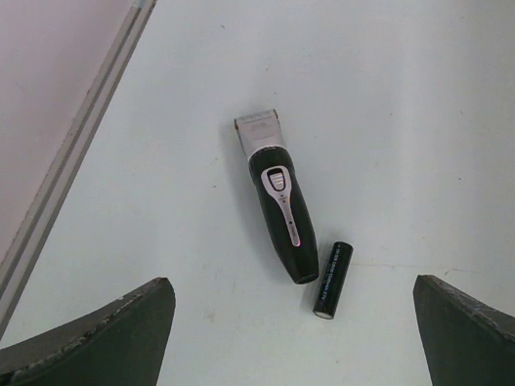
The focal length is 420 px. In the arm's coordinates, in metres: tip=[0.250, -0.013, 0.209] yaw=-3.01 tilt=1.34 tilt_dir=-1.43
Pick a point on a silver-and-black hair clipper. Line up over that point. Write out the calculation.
Silver-and-black hair clipper: pixel (286, 219)
Where the gripper would land: (304, 377)
Gap right in the image ~ -0.012 m
Gap up in the image ~ 0.121 m
Image right, in the arm's axes = (cos(yaw), sin(yaw)) = (cos(-3.01), sin(-3.01)) = (-0.991, -0.131)
Image up, in the arm's axes = (-sin(yaw), cos(yaw)) = (0.131, -0.991)
Move = gap right * image right + gap up * image up = -0.012 * (-0.991, -0.131) + 0.121 * (0.131, -0.991) = (0.028, -0.118) m
Goal = tip + move = (0.250, -0.013) + (0.028, -0.118) = (0.278, -0.131) m
Distance to move = sqrt(0.028**2 + (-0.118)**2) = 0.121 m
Already lined up (within 0.02 m)? 0.121 >= 0.02, so no
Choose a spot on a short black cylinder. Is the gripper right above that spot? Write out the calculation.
Short black cylinder: pixel (332, 280)
Where the gripper would land: (304, 377)
Gap right in the image ~ 0.025 m
Gap up in the image ~ 0.074 m
Image right, in the arm's axes = (cos(yaw), sin(yaw)) = (cos(-3.01), sin(-3.01)) = (-0.991, -0.131)
Image up, in the arm's axes = (-sin(yaw), cos(yaw)) = (0.131, -0.991)
Move = gap right * image right + gap up * image up = 0.025 * (-0.991, -0.131) + 0.074 * (0.131, -0.991) = (-0.015, -0.077) m
Goal = tip + move = (0.250, -0.013) + (-0.015, -0.077) = (0.235, -0.090) m
Distance to move = sqrt((-0.015)**2 + (-0.077)**2) = 0.078 m
Lined up (within 0.02 m)? 0.078 >= 0.02, so no
